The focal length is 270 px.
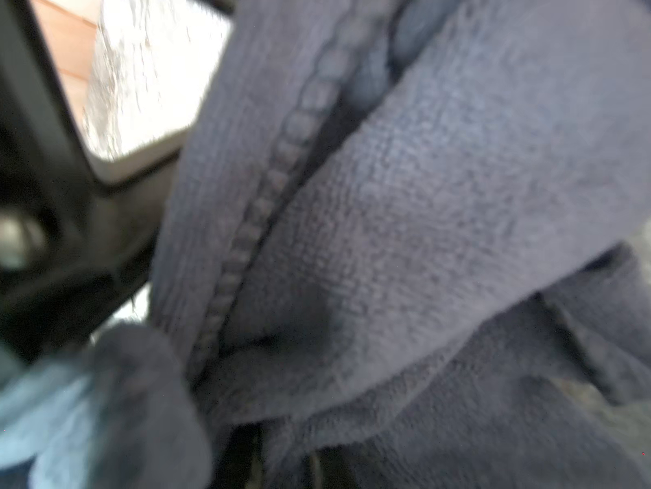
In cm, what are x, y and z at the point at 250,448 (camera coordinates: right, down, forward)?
(-1.8, 4.6, 6.4)

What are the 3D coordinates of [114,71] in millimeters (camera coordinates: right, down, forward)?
(-228, -174, 262)

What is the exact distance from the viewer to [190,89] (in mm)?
189

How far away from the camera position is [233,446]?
0.06m

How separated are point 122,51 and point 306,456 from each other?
35.4 cm

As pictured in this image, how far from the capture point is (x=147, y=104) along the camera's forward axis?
0.23 metres

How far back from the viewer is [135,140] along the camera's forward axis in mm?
242

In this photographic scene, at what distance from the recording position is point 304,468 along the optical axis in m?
0.08

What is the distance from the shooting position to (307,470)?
0.08 meters

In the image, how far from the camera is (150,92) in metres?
0.22

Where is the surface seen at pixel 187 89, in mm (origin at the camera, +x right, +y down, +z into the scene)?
(-104, -108, 190)

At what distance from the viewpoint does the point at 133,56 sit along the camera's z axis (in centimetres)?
23.5

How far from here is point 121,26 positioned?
0.800ft
